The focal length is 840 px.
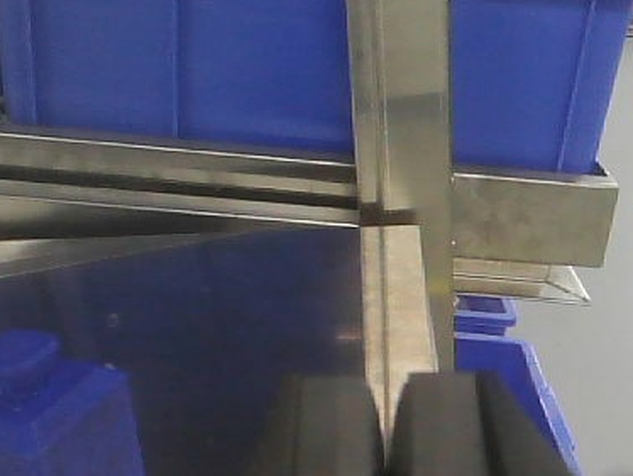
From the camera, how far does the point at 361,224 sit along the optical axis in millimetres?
562

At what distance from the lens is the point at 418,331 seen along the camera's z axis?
17.28 inches

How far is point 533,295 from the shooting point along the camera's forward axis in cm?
64.8

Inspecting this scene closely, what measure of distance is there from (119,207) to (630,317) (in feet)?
4.679

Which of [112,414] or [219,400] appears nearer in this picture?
[112,414]

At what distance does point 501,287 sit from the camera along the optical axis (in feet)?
2.108

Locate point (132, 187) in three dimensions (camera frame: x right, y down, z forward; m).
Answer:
(-0.129, -0.036, 0.609)

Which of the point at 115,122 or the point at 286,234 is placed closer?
the point at 286,234

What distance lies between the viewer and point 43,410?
25.8 centimetres

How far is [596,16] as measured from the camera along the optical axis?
1.850ft

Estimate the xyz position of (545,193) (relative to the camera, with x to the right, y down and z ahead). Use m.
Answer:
(0.164, -0.031, 0.590)

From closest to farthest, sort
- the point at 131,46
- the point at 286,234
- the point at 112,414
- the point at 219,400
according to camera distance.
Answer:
the point at 112,414 → the point at 219,400 → the point at 286,234 → the point at 131,46

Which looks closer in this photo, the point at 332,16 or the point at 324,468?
the point at 324,468

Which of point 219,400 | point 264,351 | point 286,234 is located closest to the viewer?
point 219,400

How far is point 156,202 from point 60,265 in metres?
0.084

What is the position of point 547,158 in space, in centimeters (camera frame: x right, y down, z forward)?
(17.0, -5.9, 60.9)

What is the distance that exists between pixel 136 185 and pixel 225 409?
0.269 m

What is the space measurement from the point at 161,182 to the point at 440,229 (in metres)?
0.202

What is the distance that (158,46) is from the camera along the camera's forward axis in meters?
0.594

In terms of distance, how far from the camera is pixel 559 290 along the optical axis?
63.0cm

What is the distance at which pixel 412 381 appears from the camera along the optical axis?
11.3 centimetres

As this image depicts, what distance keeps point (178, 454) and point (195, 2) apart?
0.336m

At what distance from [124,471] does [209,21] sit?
0.377 meters
